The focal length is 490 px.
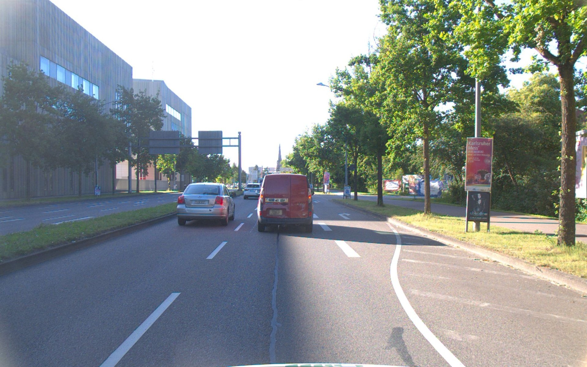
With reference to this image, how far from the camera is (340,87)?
29.9 meters

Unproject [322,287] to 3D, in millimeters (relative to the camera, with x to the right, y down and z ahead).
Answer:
(354, 1490, 7218)

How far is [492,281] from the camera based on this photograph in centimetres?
786

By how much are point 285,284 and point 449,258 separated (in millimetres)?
4300

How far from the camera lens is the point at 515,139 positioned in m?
28.3

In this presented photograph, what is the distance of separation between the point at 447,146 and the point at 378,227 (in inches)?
946

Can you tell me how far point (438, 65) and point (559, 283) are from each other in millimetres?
11471

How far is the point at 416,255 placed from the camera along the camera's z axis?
10.6 meters

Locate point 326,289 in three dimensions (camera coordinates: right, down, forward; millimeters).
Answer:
(409, 1505, 7161)

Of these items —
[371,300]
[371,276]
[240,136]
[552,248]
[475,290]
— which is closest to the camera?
[371,300]

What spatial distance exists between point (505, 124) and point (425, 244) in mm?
18076

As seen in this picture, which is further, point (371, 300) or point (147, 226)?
point (147, 226)

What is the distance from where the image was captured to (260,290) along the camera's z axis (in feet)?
23.8

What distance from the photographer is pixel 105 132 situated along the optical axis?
4782cm

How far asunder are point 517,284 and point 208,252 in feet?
20.2

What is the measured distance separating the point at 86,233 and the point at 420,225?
1041 cm

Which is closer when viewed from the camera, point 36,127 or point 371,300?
point 371,300

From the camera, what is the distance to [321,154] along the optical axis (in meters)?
67.9

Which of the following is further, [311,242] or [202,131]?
[202,131]

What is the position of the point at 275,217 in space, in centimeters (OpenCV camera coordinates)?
(-68, 105, 1462)

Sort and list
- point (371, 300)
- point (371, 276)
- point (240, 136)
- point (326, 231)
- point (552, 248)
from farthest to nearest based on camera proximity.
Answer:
point (240, 136)
point (326, 231)
point (552, 248)
point (371, 276)
point (371, 300)

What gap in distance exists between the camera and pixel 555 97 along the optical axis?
31.2m

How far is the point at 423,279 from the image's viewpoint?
7985 mm
